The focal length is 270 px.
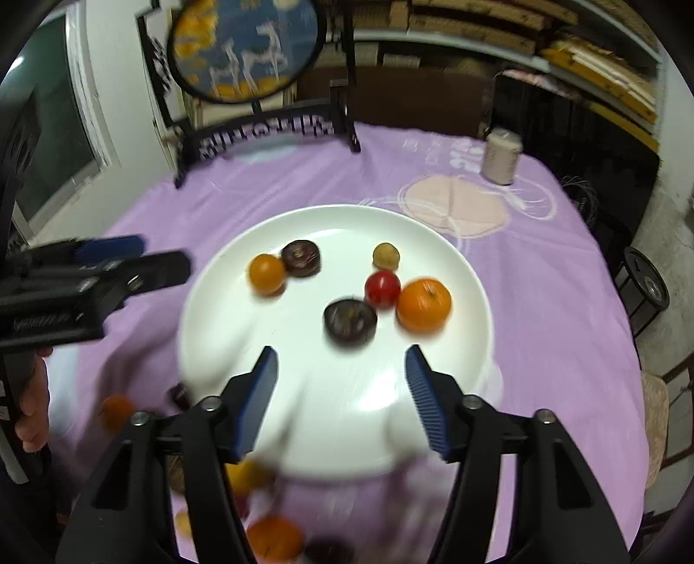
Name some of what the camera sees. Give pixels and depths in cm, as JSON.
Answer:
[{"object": "glossy white plate", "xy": [242, 269], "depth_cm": 26.1}]

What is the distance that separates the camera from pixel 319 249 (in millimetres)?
282

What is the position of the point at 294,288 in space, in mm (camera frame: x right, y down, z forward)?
(-47, 5, 254)

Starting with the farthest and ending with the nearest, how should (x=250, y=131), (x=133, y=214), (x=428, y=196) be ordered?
(x=250, y=131) → (x=133, y=214) → (x=428, y=196)

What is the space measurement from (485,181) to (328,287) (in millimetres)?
352

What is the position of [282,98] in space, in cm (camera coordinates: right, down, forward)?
(-28.5, -86.5, 100.6)

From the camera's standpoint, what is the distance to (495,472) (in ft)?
0.152

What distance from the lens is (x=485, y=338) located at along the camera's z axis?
179 millimetres

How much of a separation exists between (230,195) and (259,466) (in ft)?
1.308

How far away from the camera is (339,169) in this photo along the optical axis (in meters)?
0.431

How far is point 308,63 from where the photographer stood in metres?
0.384

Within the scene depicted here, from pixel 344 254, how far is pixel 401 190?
16.8 cm

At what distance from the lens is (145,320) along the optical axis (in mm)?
239

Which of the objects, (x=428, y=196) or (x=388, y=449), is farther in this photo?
(x=428, y=196)

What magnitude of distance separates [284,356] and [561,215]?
1.498 ft

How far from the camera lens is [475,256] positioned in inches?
10.78

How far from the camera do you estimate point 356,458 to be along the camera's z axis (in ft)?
0.457

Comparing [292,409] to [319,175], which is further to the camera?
[319,175]
